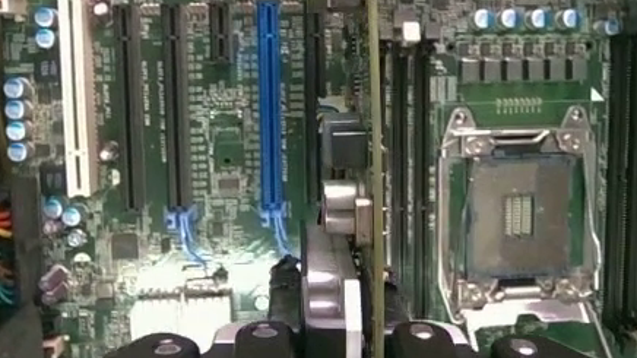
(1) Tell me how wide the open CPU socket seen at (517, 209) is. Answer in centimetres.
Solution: 7.6 cm.
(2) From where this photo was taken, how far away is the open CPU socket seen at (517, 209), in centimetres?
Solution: 27.0 cm.
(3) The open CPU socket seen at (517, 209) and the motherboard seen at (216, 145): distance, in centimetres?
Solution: 14.3 cm.
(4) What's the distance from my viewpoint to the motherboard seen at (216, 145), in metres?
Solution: 0.258 m.
